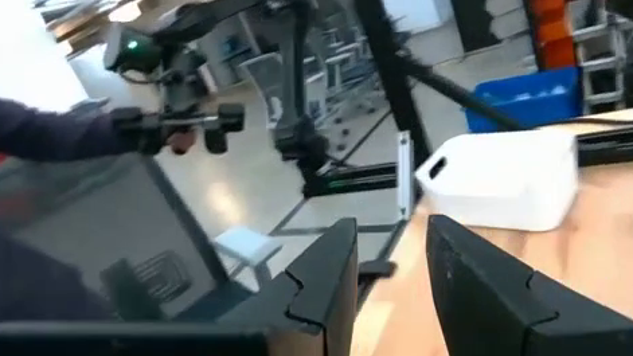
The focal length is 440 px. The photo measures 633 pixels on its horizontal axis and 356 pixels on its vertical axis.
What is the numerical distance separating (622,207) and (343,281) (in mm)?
573

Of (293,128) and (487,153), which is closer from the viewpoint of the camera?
(487,153)

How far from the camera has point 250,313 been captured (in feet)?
0.21

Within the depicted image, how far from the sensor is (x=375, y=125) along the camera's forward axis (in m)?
4.03

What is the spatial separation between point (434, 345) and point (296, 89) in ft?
1.74

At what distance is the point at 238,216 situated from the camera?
11.410ft

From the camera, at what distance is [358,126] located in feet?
13.62

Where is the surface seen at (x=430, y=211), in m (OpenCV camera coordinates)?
(0.182, 0.053, 0.683)

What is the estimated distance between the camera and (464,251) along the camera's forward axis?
8.2 cm

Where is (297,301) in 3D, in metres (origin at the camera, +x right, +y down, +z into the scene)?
(-0.003, 0.018, 0.065)

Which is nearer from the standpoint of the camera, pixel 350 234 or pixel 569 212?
pixel 350 234

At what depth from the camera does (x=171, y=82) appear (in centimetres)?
68.3

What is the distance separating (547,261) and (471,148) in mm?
236

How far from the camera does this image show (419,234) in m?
0.64

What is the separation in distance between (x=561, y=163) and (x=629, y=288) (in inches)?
6.82

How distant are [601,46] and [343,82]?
2.63 m

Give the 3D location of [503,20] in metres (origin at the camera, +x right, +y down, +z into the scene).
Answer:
(1.161, -0.977, 2.580)

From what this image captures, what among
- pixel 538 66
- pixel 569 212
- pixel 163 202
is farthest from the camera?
pixel 538 66

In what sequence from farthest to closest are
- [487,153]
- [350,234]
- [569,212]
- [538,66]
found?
1. [538,66]
2. [487,153]
3. [569,212]
4. [350,234]

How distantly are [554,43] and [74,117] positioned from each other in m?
2.57

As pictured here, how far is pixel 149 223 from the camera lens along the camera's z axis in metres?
1.11

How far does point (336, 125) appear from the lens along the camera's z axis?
429.7cm

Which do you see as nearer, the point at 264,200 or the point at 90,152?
the point at 90,152
